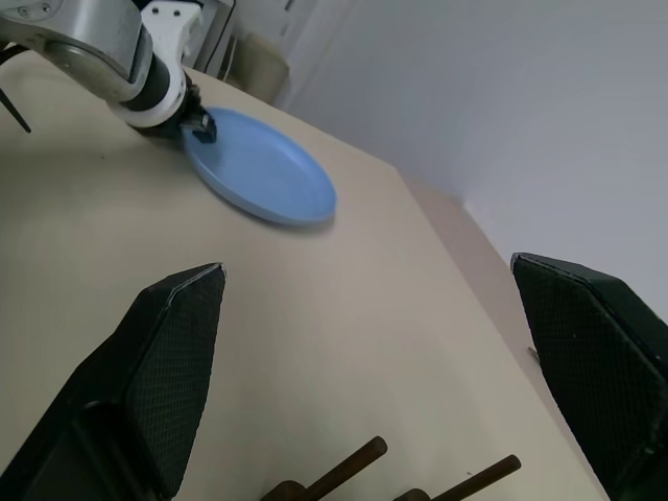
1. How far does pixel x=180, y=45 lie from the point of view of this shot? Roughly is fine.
Approximately 13 in.
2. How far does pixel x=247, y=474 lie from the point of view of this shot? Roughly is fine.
Approximately 9 in.
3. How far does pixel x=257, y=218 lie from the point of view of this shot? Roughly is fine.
Approximately 16 in.
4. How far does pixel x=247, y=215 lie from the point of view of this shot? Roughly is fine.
Approximately 16 in.
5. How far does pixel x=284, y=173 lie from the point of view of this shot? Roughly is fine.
Approximately 20 in.
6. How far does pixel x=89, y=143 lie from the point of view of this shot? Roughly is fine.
Approximately 14 in.
